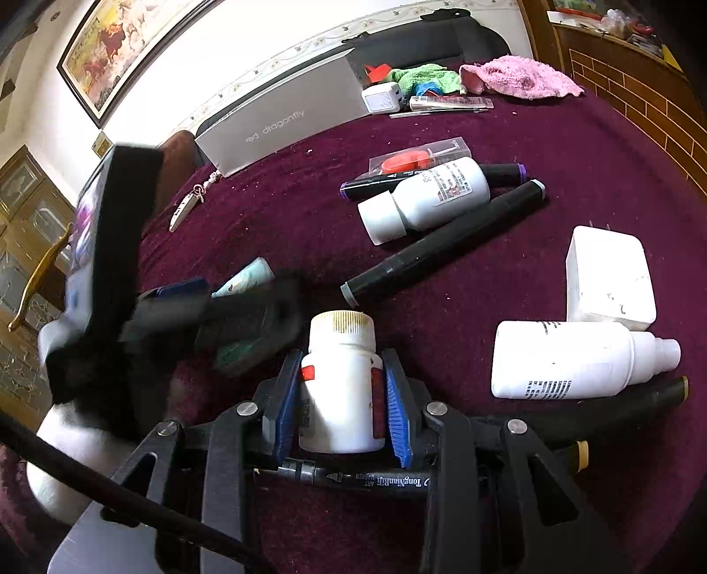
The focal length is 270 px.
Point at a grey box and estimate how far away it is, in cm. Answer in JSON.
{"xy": [283, 124], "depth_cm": 33.5}
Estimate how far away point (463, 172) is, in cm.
13.1
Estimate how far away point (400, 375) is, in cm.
9.3
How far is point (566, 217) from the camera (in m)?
0.117
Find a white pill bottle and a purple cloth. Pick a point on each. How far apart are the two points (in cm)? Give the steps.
White pill bottle: at (341, 384), depth ≈ 9.1 cm
Purple cloth: at (309, 212), depth ≈ 23.0 cm
Gap in the image plane ≈ 10.4 cm
Depth gap = 23.0 − 9.1 = 13.9 cm
Straight-line distance = √(gap in the image plane² + depth gap²) = √(10.4² + 13.9²) = 17.4 cm
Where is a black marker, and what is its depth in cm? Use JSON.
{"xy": [354, 479], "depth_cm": 8.4}
